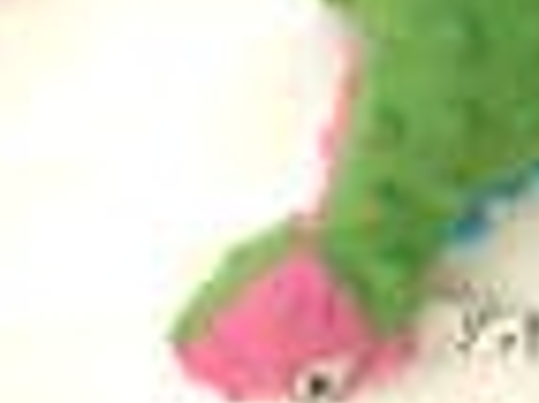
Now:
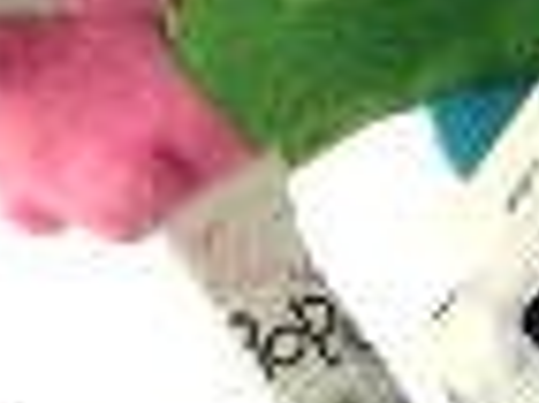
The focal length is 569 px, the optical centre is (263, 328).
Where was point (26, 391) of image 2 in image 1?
out of view
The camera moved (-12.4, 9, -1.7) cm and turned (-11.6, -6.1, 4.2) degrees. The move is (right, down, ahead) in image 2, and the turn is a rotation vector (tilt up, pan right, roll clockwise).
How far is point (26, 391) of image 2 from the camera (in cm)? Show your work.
Same point in image 1: out of view, so can't triangulate
Estimated depth: about 46.8 cm
